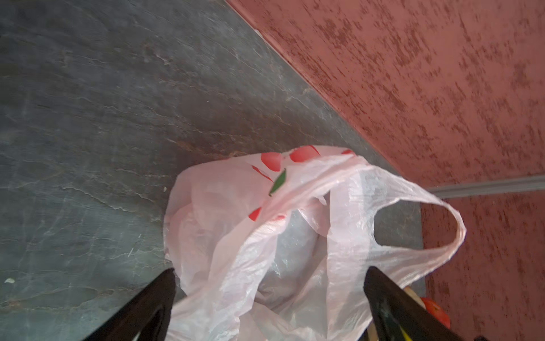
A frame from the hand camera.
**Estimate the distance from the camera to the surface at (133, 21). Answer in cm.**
27.8 cm

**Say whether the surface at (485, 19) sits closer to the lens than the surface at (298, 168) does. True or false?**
false

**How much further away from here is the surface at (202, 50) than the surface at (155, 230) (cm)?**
9.2 cm

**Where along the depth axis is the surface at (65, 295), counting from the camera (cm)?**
18.9 cm

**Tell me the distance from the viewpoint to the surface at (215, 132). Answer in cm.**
31.8 cm

